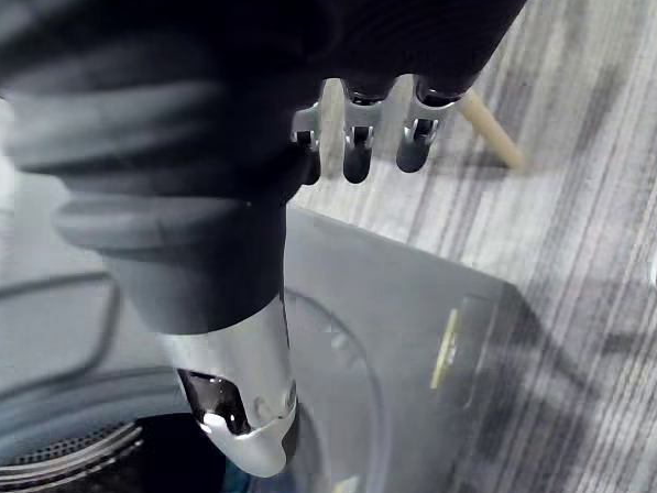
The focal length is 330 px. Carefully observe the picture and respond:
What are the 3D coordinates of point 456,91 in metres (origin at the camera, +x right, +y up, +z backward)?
(0.042, 0.051, -0.112)

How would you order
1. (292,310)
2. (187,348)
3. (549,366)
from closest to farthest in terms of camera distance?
(187,348) < (292,310) < (549,366)

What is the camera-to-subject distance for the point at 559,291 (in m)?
0.433

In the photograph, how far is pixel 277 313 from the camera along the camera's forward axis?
72 mm

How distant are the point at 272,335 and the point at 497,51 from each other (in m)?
0.650

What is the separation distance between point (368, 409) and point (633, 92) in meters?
0.500

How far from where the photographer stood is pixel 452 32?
76mm

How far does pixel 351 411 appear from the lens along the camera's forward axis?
27.2 cm

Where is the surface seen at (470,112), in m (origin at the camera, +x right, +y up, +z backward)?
(0.211, 0.199, -0.508)

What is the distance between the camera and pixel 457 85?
4.02 inches

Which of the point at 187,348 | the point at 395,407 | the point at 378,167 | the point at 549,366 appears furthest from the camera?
the point at 378,167

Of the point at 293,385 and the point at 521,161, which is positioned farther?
the point at 521,161

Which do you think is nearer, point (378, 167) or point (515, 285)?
point (515, 285)

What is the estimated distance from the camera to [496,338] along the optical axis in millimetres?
468

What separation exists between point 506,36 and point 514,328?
457 mm

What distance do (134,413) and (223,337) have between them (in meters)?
0.135

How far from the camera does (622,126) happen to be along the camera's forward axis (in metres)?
0.424

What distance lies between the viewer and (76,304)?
135 mm

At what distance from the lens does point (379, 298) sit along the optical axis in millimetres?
286

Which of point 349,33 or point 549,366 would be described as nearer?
point 349,33

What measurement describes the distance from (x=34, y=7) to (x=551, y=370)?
1.745ft

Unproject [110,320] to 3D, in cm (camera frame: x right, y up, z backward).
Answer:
(-9.6, -3.3, -14.3)

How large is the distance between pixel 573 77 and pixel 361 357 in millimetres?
491
